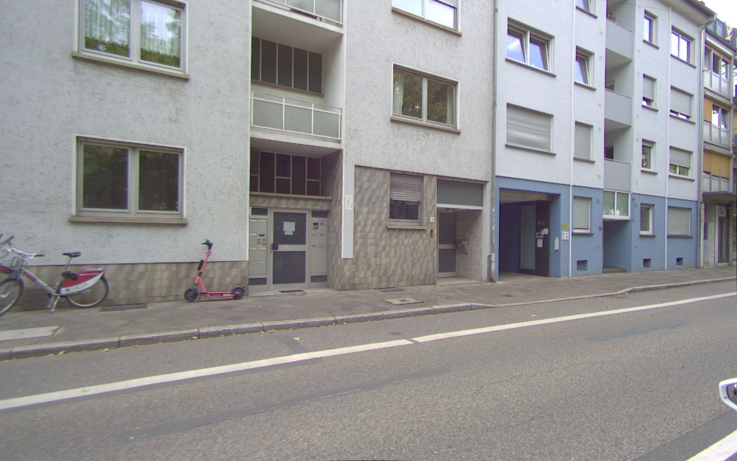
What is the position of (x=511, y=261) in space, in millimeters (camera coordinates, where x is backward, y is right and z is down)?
(-15919, 5904, 1152)

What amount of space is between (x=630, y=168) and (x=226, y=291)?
17173mm

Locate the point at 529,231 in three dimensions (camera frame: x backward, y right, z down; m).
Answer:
(-15.07, 6.29, -0.08)

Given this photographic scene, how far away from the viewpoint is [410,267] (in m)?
10.7

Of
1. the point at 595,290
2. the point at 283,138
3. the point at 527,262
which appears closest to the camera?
the point at 283,138

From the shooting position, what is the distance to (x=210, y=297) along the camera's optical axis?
785 centimetres

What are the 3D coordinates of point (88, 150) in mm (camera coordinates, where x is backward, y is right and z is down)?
(-10277, -7704, -2150)

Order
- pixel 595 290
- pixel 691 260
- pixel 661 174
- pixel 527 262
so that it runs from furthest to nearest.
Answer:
1. pixel 691 260
2. pixel 661 174
3. pixel 527 262
4. pixel 595 290

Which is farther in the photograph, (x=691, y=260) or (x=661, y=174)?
(x=691, y=260)

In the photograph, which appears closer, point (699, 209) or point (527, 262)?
point (527, 262)

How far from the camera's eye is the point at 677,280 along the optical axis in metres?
13.9

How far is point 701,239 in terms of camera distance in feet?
69.1

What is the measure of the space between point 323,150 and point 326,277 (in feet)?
10.8

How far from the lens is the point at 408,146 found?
419 inches

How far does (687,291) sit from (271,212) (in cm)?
1235

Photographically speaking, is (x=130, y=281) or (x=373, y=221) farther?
(x=373, y=221)

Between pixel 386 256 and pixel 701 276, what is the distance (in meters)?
13.6

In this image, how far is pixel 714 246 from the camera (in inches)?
837

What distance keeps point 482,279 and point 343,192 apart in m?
5.41

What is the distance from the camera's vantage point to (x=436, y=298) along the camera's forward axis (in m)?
8.71

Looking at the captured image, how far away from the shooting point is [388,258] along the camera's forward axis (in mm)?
10318

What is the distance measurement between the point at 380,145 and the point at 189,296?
5827 mm

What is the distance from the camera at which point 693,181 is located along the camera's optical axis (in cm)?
1953
